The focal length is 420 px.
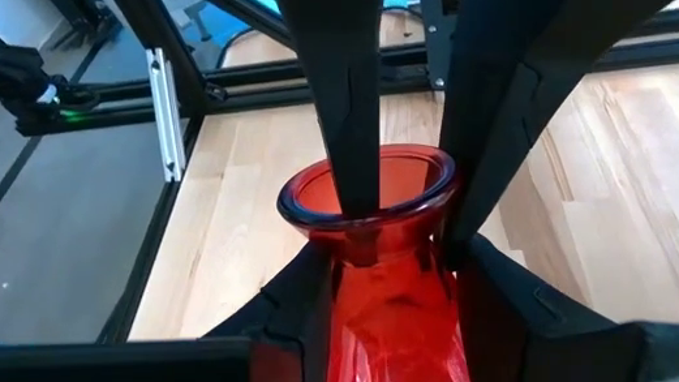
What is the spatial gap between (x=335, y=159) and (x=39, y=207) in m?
2.06

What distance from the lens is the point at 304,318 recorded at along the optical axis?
67mm

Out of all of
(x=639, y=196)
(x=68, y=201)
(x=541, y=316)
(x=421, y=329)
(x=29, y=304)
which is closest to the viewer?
(x=541, y=316)

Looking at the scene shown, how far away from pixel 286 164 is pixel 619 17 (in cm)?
42.9

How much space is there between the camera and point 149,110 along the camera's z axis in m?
0.58

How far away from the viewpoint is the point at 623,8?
71 millimetres

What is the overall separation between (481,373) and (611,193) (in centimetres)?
37.7

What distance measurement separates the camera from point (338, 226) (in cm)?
8.8

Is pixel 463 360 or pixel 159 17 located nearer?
pixel 463 360

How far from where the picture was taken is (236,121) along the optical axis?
0.55 metres

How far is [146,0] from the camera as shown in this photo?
1.462 feet

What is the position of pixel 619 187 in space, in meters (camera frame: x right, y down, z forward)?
(0.262, -0.004, 0.384)

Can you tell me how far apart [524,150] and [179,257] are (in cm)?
41.4

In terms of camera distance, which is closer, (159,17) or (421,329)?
(421,329)

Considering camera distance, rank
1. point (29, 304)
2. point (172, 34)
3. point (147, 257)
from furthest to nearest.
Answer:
point (29, 304) → point (172, 34) → point (147, 257)

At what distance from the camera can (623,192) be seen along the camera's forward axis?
0.38 m

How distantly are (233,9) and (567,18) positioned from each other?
0.43m

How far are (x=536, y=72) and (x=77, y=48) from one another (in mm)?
3088

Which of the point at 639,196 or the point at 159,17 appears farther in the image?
the point at 159,17

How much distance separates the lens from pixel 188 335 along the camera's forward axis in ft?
1.27

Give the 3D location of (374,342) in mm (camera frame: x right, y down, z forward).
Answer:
(9, 38, 105)

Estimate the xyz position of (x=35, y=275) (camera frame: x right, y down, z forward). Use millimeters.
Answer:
(-1090, 304, 1531)

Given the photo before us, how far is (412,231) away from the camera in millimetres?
91
